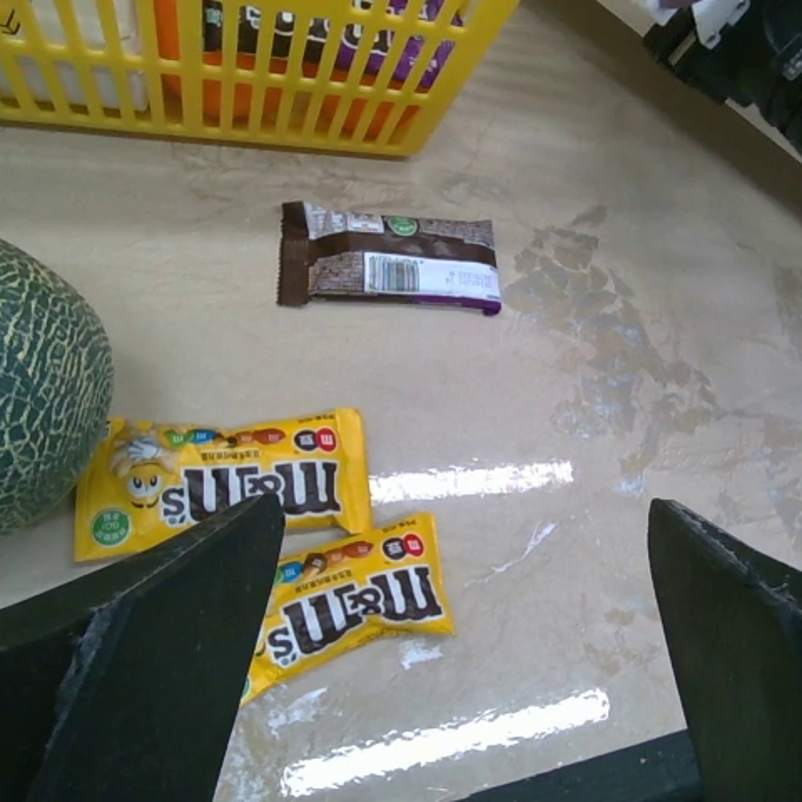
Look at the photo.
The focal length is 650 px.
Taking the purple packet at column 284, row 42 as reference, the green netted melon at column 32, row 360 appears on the left side in the photo.
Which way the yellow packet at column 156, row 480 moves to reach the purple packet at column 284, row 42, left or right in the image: right.
